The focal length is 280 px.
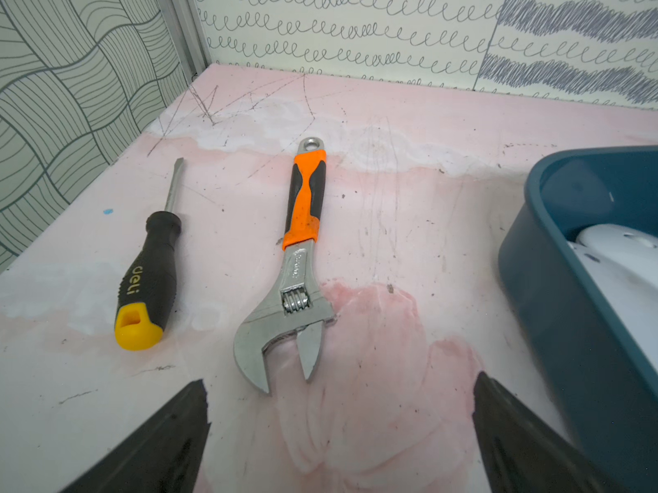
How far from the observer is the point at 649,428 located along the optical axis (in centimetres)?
9.0

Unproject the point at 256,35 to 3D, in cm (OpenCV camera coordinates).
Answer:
(-9.7, -26.7, 37.4)

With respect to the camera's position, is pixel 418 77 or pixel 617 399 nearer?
pixel 617 399

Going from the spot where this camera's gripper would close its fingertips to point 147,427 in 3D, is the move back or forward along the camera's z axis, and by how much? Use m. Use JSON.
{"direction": "back", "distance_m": 0.020}

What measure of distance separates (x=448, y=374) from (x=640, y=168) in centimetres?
15.9

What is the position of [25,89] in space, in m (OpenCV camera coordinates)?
(-0.247, -0.120, 0.235)

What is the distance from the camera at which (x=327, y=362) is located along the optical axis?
15.5 centimetres

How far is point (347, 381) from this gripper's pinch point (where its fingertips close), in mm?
56

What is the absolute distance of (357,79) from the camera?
13.79 inches

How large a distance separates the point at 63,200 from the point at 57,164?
0.032 m

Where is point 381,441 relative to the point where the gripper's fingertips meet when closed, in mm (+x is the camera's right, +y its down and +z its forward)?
(21, 39, 38)

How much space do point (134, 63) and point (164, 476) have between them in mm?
399

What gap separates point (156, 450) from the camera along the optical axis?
7.5cm

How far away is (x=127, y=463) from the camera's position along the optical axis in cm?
6.7

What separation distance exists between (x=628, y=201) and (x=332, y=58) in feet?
1.155

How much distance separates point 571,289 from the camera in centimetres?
11.5

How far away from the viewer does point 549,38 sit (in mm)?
308

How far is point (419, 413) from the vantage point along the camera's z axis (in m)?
0.140

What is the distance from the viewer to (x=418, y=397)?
14.4 centimetres

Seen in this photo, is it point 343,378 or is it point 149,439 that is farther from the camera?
point 343,378

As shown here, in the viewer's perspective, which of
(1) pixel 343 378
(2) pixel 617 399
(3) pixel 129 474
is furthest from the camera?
(1) pixel 343 378

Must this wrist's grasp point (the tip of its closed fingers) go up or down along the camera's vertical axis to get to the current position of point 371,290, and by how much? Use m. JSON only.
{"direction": "up", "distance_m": 0.022}

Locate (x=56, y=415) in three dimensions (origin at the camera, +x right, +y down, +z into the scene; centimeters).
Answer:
(-13.3, 7.8, 14.4)

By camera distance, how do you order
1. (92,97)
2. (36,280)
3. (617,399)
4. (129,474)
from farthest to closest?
(92,97) > (36,280) > (617,399) > (129,474)

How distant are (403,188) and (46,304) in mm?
256

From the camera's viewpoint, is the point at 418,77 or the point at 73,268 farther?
the point at 418,77

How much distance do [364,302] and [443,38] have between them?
33.8cm
